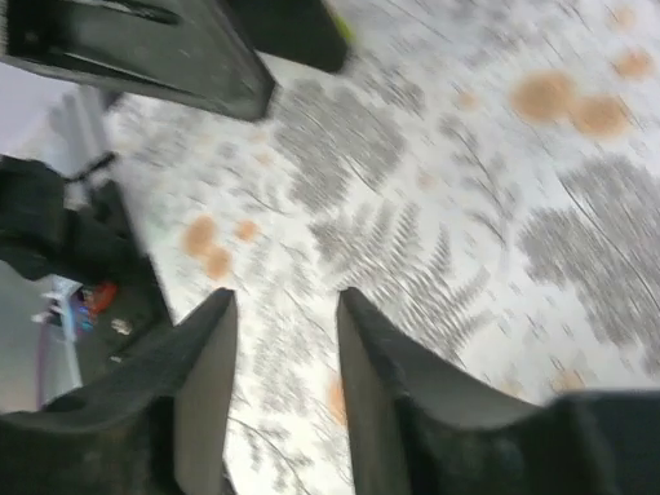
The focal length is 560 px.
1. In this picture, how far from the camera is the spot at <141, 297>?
about 0.503m
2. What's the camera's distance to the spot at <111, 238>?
about 0.518m
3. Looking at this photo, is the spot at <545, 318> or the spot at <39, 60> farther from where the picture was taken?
the spot at <545, 318>
